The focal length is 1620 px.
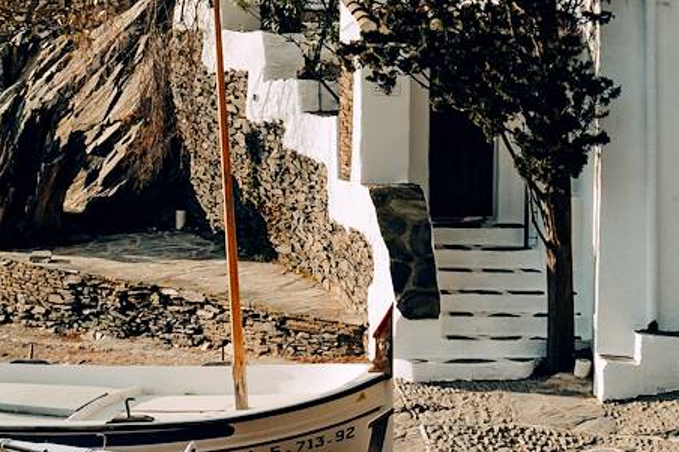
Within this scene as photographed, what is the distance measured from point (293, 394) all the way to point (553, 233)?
3.68 m

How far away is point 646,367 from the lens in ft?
51.0

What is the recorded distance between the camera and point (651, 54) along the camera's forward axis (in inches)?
622

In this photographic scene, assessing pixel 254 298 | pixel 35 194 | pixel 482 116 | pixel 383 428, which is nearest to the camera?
pixel 383 428

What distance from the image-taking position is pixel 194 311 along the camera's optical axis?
2071cm

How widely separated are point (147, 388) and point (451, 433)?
2783mm

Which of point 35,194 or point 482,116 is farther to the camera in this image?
point 35,194

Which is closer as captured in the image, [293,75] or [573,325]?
[573,325]

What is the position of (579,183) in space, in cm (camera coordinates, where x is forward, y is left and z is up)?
(1769, -263, 46)

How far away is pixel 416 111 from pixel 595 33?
3598 millimetres

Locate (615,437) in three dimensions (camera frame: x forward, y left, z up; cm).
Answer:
(1439, -248, -190)

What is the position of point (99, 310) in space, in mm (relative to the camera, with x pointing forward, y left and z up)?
(21921, 3221, -1135)

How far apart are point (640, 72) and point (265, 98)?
25.6 ft

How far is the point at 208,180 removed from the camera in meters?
24.6

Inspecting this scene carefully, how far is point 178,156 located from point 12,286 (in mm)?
3749

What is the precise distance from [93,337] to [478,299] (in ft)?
21.4

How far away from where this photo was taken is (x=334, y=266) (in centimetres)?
1986

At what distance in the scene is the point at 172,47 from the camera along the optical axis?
25654 mm

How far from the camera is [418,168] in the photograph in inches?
755

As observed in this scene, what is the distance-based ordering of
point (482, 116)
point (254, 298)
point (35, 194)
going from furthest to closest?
point (35, 194)
point (254, 298)
point (482, 116)

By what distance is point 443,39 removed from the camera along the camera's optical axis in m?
16.0

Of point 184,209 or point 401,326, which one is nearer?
point 401,326

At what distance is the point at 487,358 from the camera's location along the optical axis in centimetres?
1667
